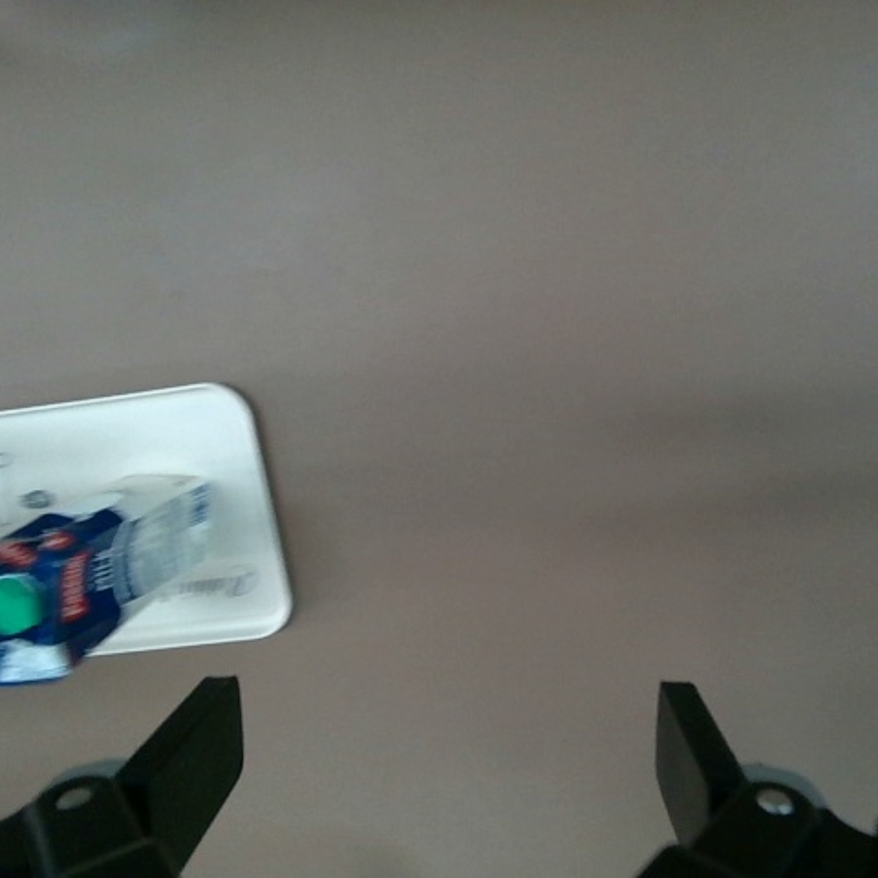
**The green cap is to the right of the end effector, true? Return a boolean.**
False

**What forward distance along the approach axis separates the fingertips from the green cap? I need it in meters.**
0.229

